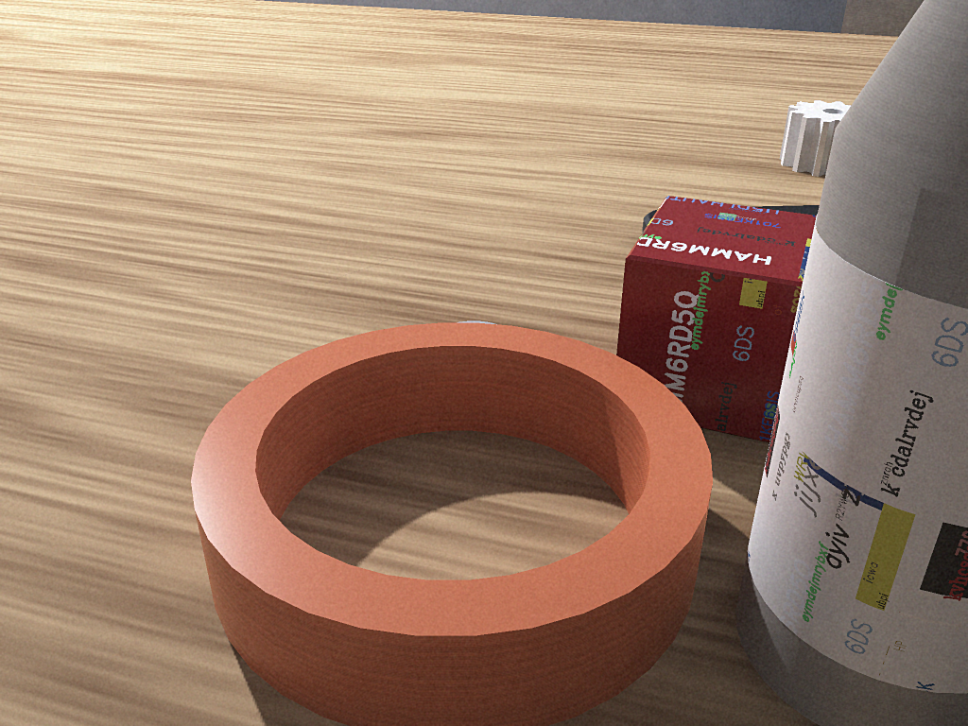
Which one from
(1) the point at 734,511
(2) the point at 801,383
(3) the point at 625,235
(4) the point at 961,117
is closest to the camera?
(4) the point at 961,117

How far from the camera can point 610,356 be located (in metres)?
0.202

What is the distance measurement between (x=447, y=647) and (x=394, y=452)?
0.083 metres

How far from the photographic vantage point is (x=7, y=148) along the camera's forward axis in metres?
0.414

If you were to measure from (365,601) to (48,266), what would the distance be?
221mm

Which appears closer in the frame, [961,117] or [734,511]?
[961,117]

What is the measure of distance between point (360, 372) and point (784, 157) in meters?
0.271

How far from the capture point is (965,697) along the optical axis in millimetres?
133

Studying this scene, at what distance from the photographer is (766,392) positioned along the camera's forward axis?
206mm

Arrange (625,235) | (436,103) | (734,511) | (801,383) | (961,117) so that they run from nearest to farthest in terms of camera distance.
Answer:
(961,117) < (801,383) < (734,511) < (625,235) < (436,103)

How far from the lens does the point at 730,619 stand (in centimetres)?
16.6

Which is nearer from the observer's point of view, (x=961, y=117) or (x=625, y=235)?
(x=961, y=117)

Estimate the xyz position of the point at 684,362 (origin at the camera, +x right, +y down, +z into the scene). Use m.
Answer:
(0.048, 0.000, 0.210)

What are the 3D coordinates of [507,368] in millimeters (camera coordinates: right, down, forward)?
(5, 1, 207)

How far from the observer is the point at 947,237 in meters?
0.103

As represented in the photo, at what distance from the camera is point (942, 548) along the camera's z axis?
12.0 cm

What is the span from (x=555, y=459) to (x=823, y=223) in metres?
0.100

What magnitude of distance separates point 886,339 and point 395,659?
3.28 inches

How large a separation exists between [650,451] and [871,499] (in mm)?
53

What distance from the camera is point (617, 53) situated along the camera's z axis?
0.608 metres

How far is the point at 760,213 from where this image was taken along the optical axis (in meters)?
0.227

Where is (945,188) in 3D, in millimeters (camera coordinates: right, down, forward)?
(53, -20, 101)

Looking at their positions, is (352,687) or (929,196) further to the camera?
(352,687)
